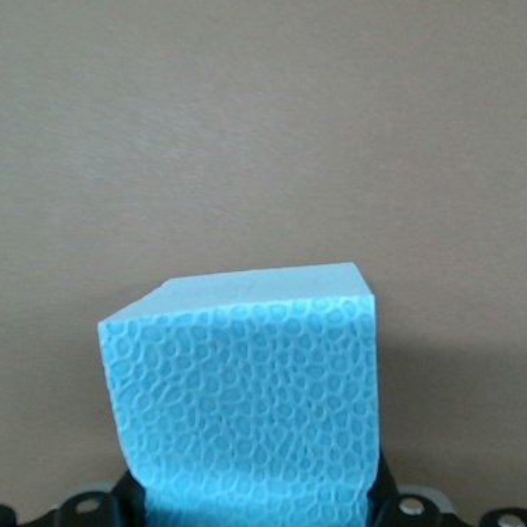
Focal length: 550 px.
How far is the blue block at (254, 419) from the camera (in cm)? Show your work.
Physical size ≈ 5.5 cm
Edges: (118, 431), (377, 410)
Size in the image = √((377 - 118)² + (431 - 410)²) = 260 px
Depth = focal length · physical size / size in the image = 550 · 5.5 / 260 = 11.6 cm
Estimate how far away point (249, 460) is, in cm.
11.4
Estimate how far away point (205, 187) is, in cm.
18.2
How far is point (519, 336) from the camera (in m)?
0.186
